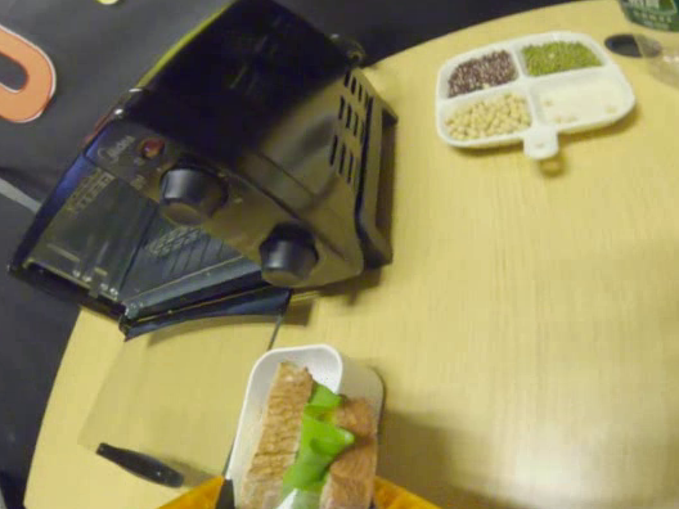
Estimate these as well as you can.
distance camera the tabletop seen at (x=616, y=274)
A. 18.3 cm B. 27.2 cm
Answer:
A
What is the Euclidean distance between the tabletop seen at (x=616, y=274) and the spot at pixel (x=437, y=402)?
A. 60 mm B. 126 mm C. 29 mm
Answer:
B
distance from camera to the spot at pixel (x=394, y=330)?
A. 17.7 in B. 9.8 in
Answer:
B
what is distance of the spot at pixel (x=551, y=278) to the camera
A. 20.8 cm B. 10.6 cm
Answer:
A
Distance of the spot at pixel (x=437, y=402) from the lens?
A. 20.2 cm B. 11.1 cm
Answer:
A
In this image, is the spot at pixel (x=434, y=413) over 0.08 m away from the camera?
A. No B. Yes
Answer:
B
